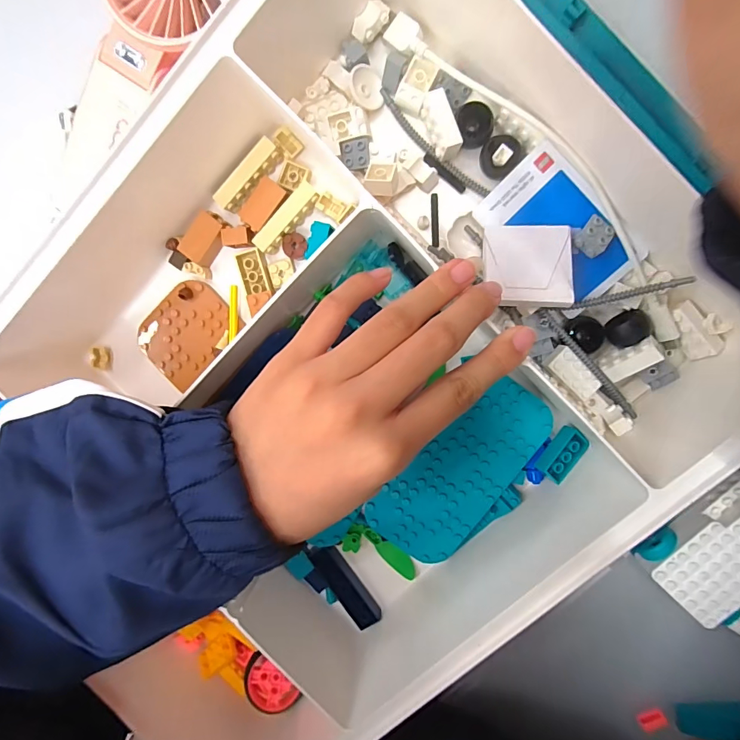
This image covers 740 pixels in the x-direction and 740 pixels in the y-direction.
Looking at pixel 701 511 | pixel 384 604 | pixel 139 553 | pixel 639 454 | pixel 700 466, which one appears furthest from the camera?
pixel 384 604

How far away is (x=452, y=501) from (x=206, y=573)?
0.486 feet

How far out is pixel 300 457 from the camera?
0.162 m

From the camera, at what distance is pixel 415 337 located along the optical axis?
0.166 meters

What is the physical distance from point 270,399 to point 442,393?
0.070 m

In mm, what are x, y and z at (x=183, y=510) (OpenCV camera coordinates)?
(-70, 53, 160)

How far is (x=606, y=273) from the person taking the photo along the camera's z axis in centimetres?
23.1

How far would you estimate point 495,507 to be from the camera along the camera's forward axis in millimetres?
261

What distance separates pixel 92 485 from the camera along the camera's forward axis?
160mm

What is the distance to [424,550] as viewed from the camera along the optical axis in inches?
10.49

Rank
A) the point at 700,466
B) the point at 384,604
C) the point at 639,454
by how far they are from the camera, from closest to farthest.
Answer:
the point at 700,466, the point at 639,454, the point at 384,604

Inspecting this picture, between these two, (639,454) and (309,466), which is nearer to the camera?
(309,466)

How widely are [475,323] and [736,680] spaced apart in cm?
30.1

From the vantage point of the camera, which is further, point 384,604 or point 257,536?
point 384,604

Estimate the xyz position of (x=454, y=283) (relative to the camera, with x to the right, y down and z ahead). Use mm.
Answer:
(37, -38, 181)

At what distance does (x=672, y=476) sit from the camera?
19.2 centimetres

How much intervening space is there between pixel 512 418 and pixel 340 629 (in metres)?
0.182

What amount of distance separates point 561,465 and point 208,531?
0.196 m

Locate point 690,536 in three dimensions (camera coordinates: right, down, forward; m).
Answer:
(0.180, 0.093, 0.232)

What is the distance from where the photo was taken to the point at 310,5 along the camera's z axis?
0.664ft

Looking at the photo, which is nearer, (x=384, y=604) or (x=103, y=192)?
(x=103, y=192)

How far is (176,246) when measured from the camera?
0.845 feet
